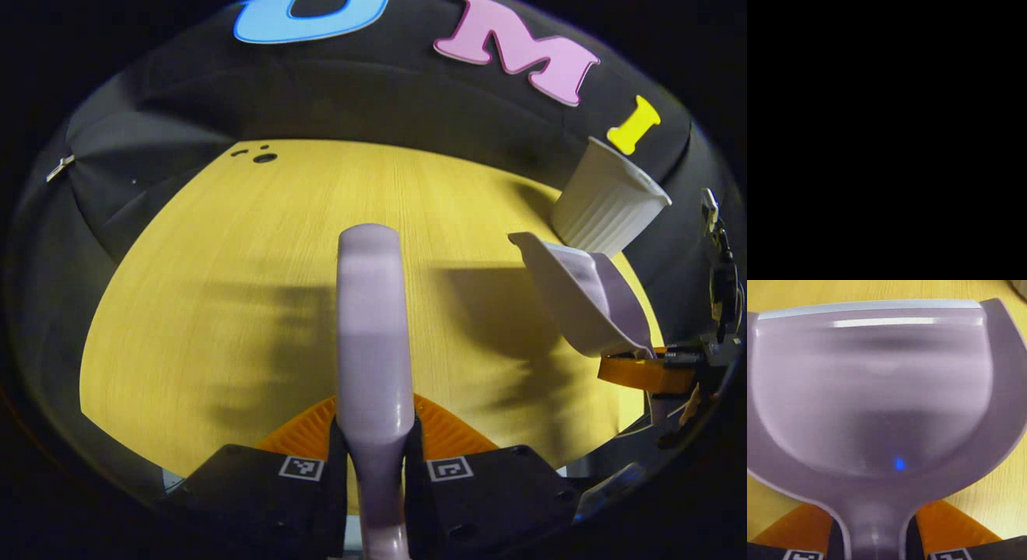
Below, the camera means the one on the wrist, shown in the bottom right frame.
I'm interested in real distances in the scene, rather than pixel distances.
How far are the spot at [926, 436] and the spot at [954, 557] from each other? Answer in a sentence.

My estimate is 0.096 meters.

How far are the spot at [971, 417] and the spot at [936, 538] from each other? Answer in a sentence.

My estimate is 0.093 meters.

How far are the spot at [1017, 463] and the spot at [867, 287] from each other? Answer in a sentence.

My estimate is 0.295 meters.

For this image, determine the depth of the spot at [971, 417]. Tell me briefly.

About 0.157 meters.

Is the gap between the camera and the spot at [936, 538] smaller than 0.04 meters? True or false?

false

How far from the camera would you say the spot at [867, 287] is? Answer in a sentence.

The spot at [867, 287] sits about 0.287 meters away.

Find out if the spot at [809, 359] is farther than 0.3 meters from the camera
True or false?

false

